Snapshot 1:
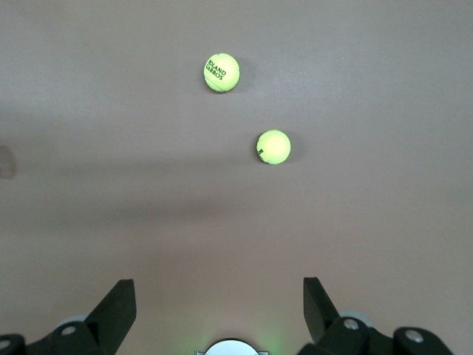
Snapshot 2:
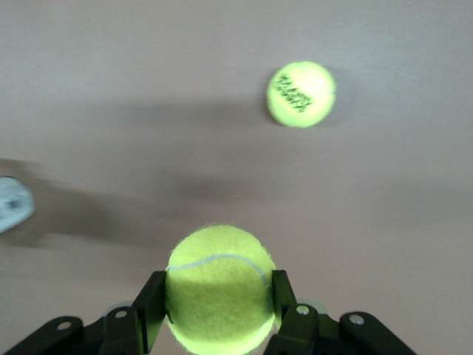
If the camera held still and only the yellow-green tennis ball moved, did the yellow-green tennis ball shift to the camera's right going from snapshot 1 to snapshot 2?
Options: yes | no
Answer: yes
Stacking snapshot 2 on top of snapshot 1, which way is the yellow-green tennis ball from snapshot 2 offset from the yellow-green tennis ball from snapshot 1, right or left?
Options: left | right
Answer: right
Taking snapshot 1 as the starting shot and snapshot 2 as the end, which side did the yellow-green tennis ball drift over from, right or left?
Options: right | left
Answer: left
